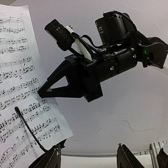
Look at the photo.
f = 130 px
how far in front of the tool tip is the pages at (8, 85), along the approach 9.5 cm
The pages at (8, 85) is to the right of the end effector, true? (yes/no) no
